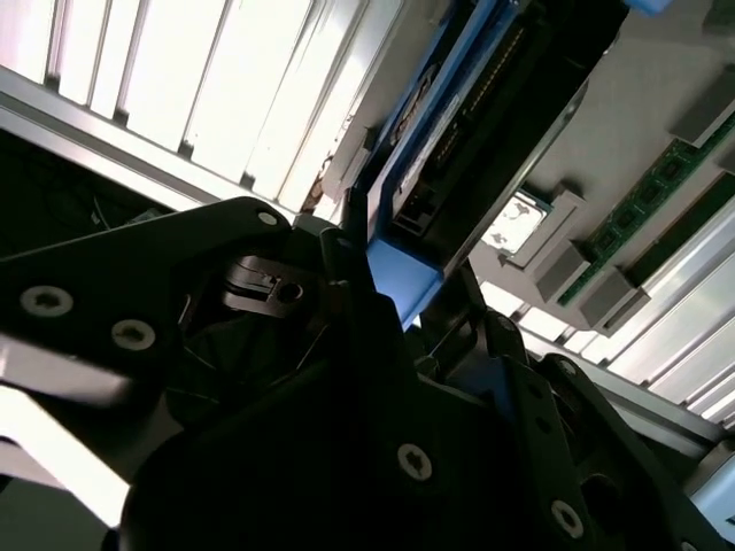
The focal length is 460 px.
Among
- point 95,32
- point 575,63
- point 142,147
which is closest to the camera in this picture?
point 575,63

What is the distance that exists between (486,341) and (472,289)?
24 mm

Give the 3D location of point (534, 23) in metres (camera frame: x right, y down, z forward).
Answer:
(0.037, -0.056, 0.100)

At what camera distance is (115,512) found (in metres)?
0.060

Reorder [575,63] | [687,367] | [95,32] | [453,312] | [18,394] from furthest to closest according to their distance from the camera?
[687,367], [95,32], [453,312], [575,63], [18,394]

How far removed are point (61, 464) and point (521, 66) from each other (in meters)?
0.115

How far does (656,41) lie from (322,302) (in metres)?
0.227

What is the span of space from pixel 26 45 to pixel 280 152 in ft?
0.479

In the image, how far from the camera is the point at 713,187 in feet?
0.821

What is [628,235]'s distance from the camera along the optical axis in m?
0.241

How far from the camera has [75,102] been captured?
258 millimetres

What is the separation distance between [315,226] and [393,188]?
26 millimetres

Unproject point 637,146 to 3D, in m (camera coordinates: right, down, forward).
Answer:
(0.148, -0.069, 0.245)

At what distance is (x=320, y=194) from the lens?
28.1 centimetres

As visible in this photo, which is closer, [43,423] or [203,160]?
[43,423]

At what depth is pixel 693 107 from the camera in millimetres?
231

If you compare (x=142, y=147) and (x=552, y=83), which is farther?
(x=142, y=147)

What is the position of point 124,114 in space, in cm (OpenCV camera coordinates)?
(-14.0, -9.2, 26.1)

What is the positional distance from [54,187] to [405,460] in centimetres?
141.0

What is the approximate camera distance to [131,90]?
0.253m

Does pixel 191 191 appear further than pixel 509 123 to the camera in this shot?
Yes

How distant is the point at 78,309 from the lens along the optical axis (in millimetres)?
66

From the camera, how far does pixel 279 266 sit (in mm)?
104
